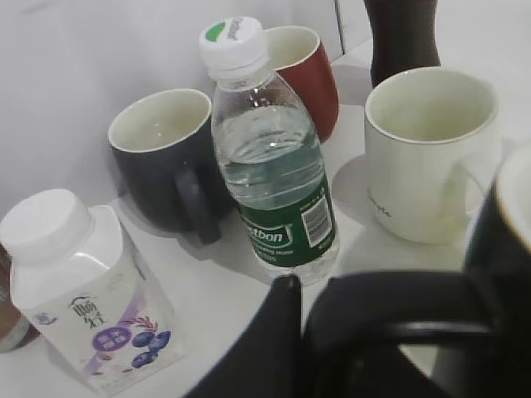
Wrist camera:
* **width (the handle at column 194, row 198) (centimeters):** 1.5
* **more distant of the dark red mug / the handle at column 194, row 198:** dark red mug
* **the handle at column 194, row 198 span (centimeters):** 5.5
